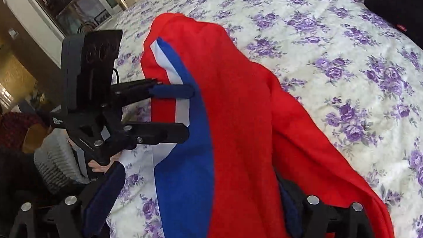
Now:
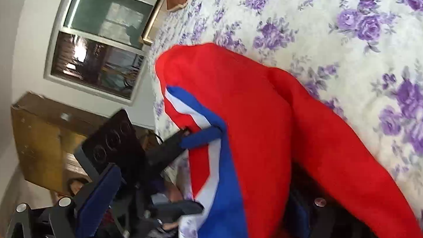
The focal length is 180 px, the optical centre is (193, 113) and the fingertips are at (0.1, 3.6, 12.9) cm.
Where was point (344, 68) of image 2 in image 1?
[310, 85]
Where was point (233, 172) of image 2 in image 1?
[205, 125]
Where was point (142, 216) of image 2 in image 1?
[120, 129]
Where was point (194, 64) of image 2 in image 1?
[199, 33]
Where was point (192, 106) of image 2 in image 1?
[173, 63]
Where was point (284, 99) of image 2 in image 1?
[267, 85]
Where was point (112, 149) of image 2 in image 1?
[99, 58]
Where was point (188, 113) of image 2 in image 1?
[166, 68]
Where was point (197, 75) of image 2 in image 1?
[196, 42]
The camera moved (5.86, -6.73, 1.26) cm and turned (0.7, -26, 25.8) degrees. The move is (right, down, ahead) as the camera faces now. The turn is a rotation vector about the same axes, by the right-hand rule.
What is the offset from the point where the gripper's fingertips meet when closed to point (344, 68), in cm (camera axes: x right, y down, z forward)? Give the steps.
Match in image 1: (310, 85)
Lens distortion: too large to triangulate
Depth: about 8.7 cm
Right of the camera: about 10.3 cm
Down from the camera: about -3.1 cm
Offset = (right, down, depth) - fingertips = (10.3, -3.1, 8.7) - (0.1, 3.6, 12.9) = (10.2, -6.7, -4.2) cm
Between the fingers? no
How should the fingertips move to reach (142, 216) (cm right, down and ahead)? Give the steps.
Match in image 1: (120, 129)
Lens distortion: too large to triangulate
Depth: about 13.6 cm
Right of the camera: about -4.5 cm
Down from the camera: about 9.0 cm
Offset = (right, down, depth) - fingertips = (-4.5, 9.0, 13.6) - (0.1, 3.6, 12.9) = (-4.6, 5.4, 0.7) cm
Between the fingers? no
